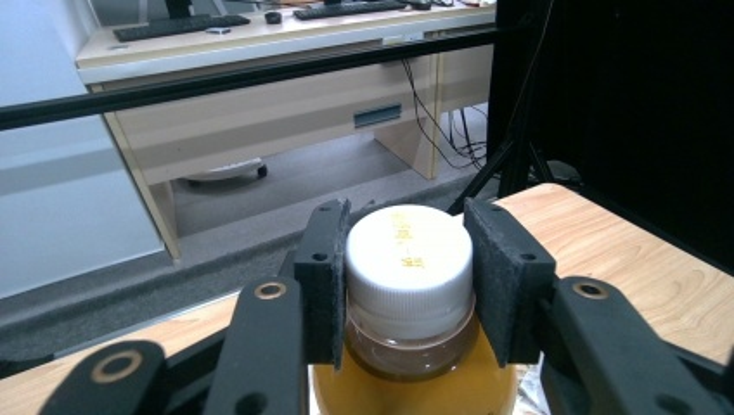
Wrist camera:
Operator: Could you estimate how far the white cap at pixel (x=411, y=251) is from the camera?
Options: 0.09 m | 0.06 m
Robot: 0.09 m
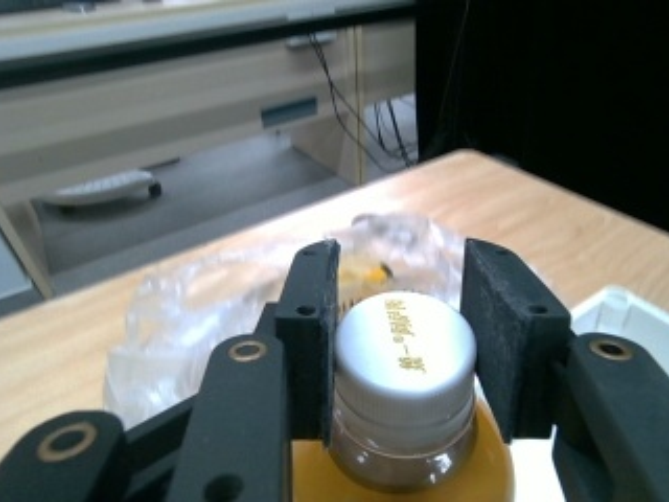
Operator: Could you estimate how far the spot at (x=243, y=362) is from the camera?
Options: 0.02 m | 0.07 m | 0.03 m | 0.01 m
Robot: 0.07 m
